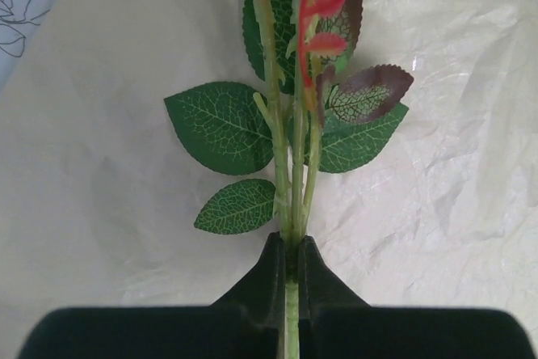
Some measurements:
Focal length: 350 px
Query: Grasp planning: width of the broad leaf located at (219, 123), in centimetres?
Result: 3.1 centimetres
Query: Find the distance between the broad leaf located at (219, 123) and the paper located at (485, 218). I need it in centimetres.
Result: 12.2 centimetres
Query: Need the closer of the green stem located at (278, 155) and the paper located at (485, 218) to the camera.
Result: the green stem
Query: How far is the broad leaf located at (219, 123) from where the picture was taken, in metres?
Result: 0.126 metres
